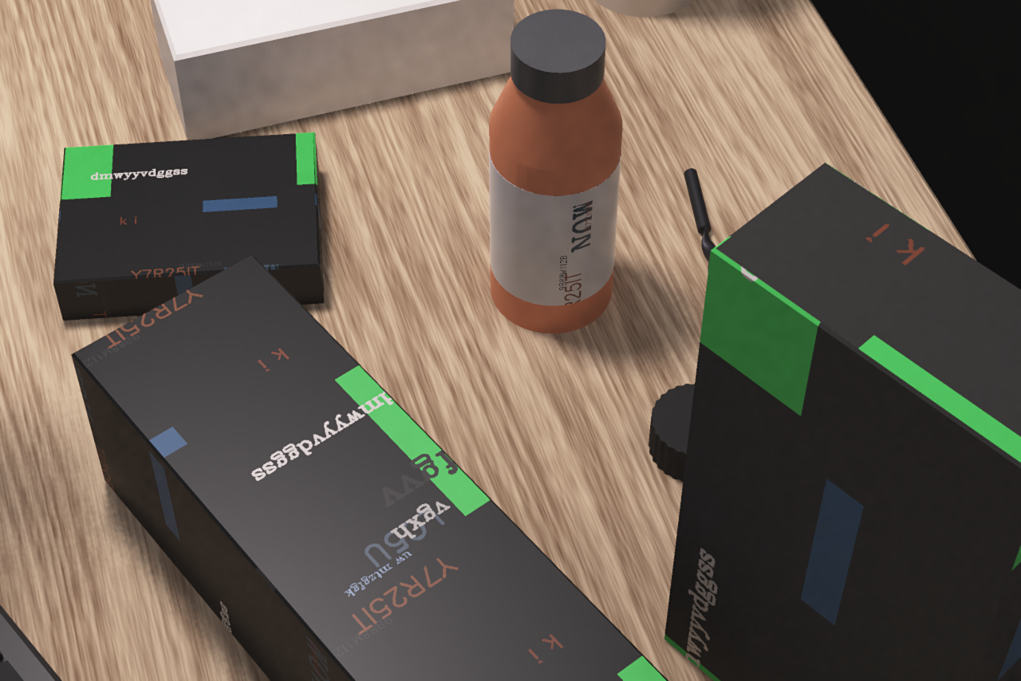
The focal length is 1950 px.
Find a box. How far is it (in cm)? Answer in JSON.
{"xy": [184, 220], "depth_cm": 69.2}
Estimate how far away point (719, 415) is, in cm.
50.8
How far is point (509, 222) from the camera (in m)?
0.651
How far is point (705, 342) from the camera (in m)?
0.493
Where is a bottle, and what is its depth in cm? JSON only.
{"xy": [554, 176], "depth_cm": 62.6}
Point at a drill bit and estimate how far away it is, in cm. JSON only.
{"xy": [699, 210], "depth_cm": 71.7}
